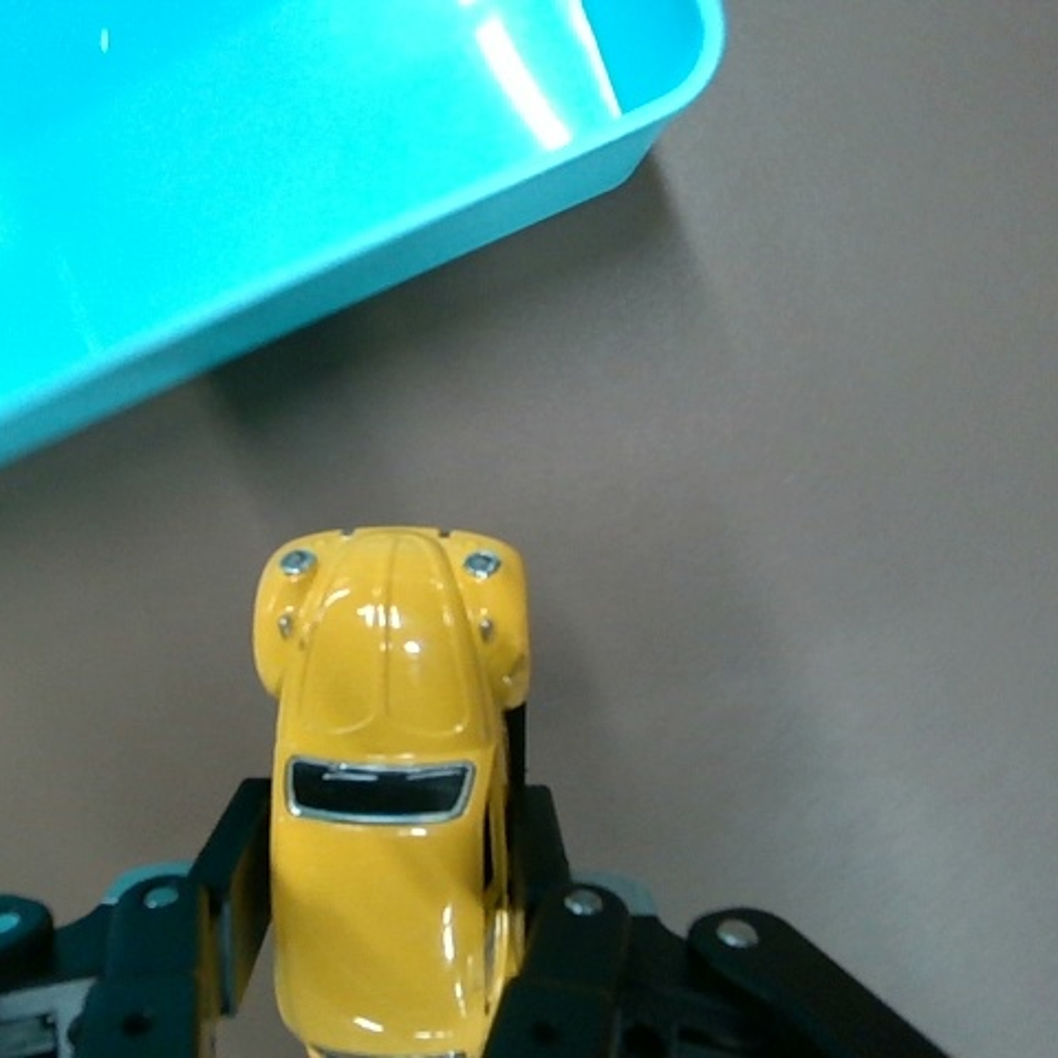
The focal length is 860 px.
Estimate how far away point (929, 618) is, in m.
0.278
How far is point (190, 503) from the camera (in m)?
0.310
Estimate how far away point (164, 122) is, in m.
0.285
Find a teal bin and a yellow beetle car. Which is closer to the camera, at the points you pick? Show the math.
Teal bin: at (16, 214), depth ≈ 29.9 cm
Yellow beetle car: at (389, 629), depth ≈ 13.5 cm
Compare the depths: 13.5 < 29.9
Answer: yellow beetle car
